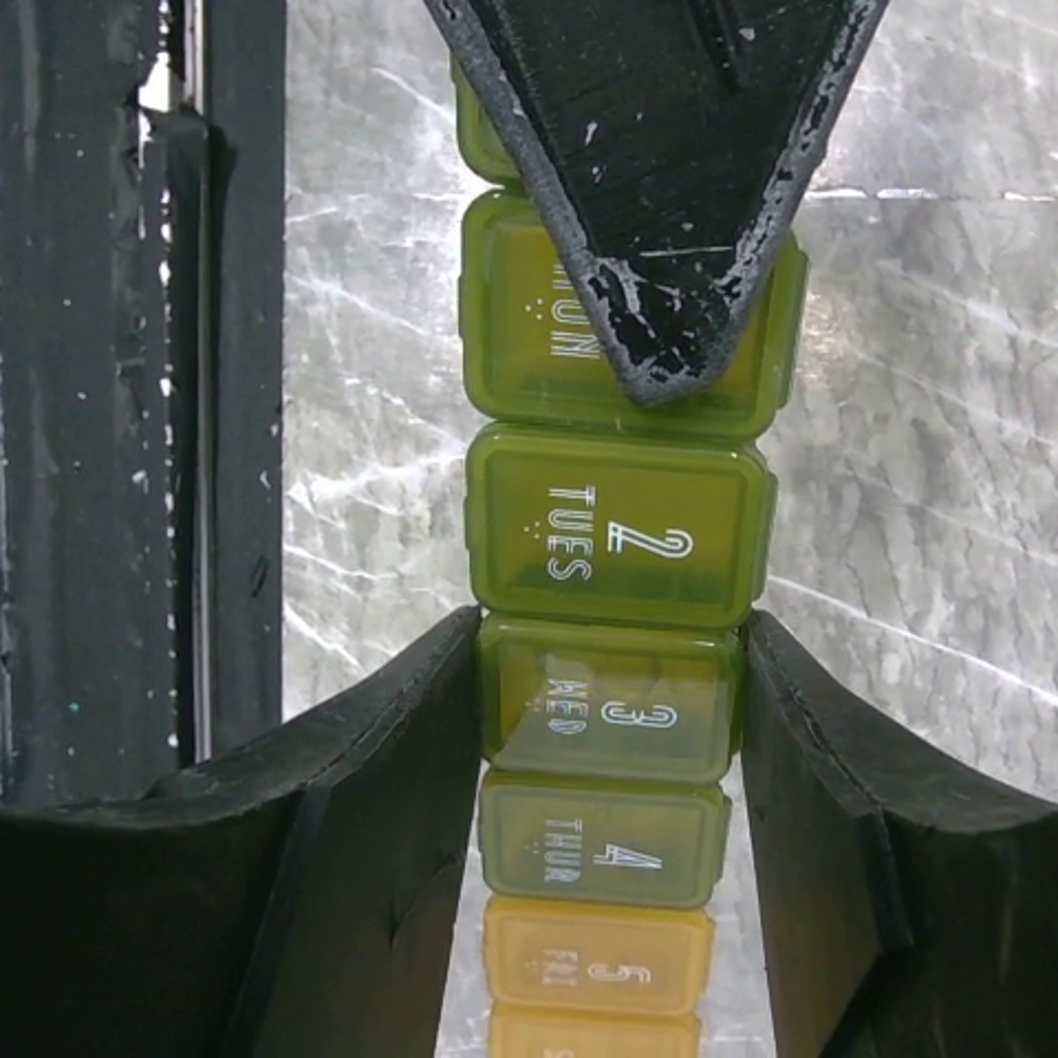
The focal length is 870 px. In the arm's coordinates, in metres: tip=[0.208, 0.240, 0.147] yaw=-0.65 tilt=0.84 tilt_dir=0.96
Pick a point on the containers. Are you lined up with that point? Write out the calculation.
Containers: at (616, 530)
Going straight down, the gripper lands at: (611, 631)
Offset right in the picture ≈ 0.003 m
Offset up in the picture ≈ 0.019 m
Picture right, in the arm's axes = (cos(yaw), sin(yaw)) = (cos(-0.65), sin(-0.65)) = (0.796, -0.605)
Picture up, in the arm's axes = (-sin(yaw), cos(yaw)) = (0.605, 0.796)
Move = offset right × picture right + offset up × picture up = 0.003 × (0.796, -0.605) + 0.019 × (0.605, 0.796) = (0.014, 0.013) m
New position = tip + move = (0.208, 0.240) + (0.014, 0.013) = (0.222, 0.253) m
Length of the move = √(0.014² + 0.013²) = 0.019 m
Lined up (within 0.02 m)? 0.019 < 0.02, so yes
